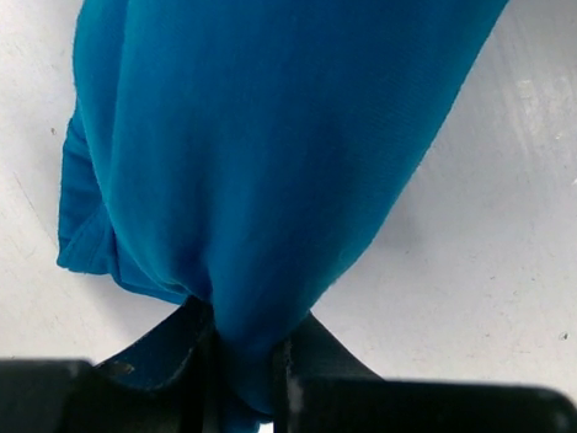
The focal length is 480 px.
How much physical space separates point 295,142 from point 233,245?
0.03 meters

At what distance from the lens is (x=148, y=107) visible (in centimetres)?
9.3

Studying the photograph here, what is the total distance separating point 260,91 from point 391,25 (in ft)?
0.08

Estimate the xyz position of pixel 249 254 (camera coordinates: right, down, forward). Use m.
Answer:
(-0.008, 0.007, 0.096)

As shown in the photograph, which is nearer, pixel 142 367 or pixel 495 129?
pixel 142 367

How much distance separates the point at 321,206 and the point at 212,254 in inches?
1.04

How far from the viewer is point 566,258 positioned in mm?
156

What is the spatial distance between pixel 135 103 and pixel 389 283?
0.10 meters

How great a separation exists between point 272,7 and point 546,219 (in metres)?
0.12

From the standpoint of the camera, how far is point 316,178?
0.295 feet

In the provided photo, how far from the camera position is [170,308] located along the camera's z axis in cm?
17.6

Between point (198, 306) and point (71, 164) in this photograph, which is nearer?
point (198, 306)

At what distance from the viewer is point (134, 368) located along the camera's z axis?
7.4 centimetres

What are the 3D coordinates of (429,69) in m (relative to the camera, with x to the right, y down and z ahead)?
(0.025, -0.026, 0.086)

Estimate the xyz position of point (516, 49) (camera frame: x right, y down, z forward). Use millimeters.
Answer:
(61, -45, 130)

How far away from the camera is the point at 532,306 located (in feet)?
0.54

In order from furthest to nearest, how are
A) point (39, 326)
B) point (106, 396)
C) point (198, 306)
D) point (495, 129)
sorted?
point (39, 326) > point (495, 129) > point (198, 306) > point (106, 396)

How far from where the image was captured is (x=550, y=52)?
0.13m

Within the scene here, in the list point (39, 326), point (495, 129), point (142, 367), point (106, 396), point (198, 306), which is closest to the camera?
point (106, 396)

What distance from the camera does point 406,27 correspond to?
0.08 metres

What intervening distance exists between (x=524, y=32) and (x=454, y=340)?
0.337 feet

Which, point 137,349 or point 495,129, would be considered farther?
point 495,129

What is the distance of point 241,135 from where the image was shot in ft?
0.29
